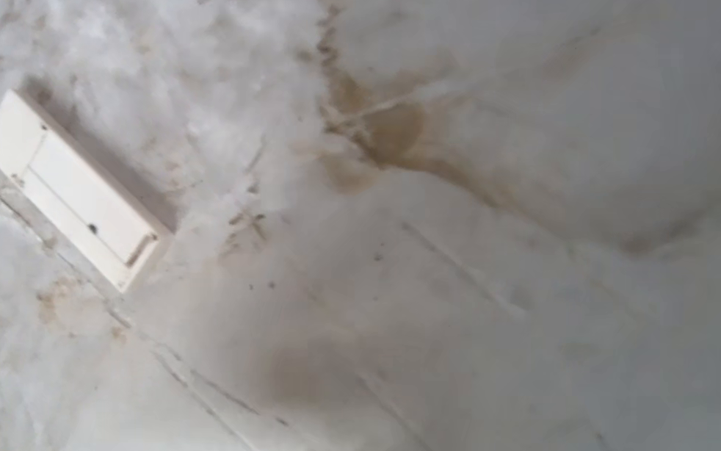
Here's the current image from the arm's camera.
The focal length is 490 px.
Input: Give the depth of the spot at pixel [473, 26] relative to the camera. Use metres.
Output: 0.115 m.
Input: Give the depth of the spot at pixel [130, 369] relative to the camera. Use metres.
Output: 0.119 m.
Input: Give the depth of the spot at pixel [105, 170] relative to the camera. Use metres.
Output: 0.119 m.
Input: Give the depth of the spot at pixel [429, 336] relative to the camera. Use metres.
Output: 0.115 m.
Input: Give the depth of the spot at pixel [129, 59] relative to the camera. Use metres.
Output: 0.119 m.
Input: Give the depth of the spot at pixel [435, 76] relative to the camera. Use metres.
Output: 0.115 m.
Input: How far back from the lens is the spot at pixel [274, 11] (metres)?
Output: 0.117 m.
